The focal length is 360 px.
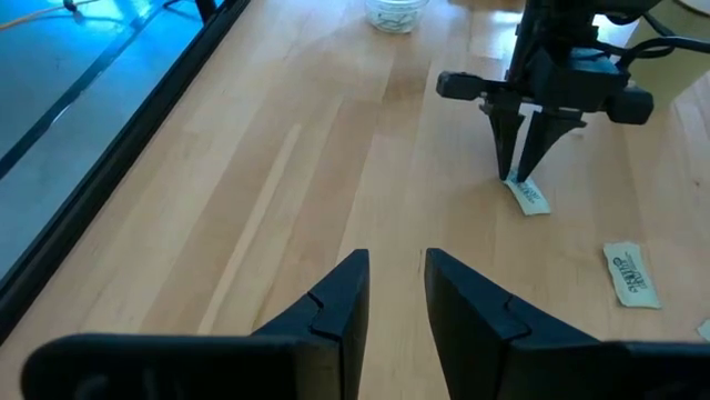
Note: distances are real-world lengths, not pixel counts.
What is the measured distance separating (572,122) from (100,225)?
45.4 centimetres

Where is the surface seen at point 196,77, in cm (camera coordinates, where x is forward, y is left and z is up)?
(45.6, 20.7, 16.1)

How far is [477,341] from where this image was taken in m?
0.07

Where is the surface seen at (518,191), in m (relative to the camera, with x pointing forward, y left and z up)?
(0.366, -0.164, 0.012)

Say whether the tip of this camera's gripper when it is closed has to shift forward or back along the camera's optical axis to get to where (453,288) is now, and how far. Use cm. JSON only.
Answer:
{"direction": "back", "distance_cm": 3.2}

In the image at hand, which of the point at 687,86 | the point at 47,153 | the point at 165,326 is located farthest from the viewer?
the point at 47,153

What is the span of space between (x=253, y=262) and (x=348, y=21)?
39.1cm

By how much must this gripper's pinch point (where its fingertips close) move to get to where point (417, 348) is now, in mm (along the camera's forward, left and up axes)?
(173, -37, -95)

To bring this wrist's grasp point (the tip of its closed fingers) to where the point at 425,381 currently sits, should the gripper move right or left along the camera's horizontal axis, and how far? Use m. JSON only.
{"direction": "right", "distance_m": 0.041}

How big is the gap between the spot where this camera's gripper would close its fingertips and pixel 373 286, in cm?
20.8

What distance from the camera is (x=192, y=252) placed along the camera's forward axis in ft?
1.06

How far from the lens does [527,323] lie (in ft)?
0.20

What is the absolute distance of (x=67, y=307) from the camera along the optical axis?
29.6cm

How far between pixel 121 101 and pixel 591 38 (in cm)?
194.8

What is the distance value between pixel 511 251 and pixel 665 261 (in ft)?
0.46

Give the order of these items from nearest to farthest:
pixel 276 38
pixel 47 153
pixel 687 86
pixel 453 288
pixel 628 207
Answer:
pixel 453 288
pixel 628 207
pixel 687 86
pixel 276 38
pixel 47 153

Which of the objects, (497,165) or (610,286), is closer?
(610,286)

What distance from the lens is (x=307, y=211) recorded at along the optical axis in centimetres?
35.0

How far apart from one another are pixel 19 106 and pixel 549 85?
224.4 centimetres

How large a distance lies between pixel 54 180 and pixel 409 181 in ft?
5.50

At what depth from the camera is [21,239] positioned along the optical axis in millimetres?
1297

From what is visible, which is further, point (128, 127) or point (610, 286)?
point (128, 127)

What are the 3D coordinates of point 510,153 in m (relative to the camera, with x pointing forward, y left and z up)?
(0.360, -0.153, 0.050)

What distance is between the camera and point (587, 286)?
1.026 feet

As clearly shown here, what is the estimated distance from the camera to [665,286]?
31.4cm

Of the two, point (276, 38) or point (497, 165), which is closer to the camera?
point (497, 165)

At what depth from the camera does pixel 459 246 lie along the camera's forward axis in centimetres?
33.2
